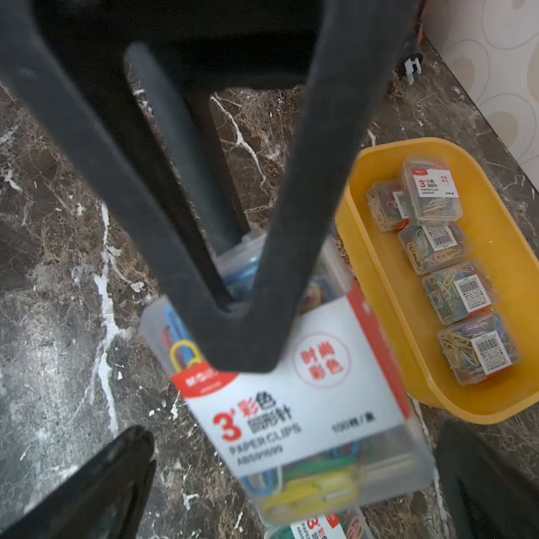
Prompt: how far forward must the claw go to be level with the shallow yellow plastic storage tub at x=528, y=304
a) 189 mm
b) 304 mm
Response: a) 189 mm

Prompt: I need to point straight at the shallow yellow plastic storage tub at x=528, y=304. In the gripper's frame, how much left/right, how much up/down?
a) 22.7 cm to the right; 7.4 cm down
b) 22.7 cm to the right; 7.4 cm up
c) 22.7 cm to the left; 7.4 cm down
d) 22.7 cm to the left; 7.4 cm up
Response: a) 22.7 cm to the right; 7.4 cm down

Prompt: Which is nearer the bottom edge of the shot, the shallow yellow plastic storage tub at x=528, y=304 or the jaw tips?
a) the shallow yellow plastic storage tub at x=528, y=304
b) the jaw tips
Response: b) the jaw tips

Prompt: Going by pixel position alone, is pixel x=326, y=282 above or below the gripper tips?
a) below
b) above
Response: b) above

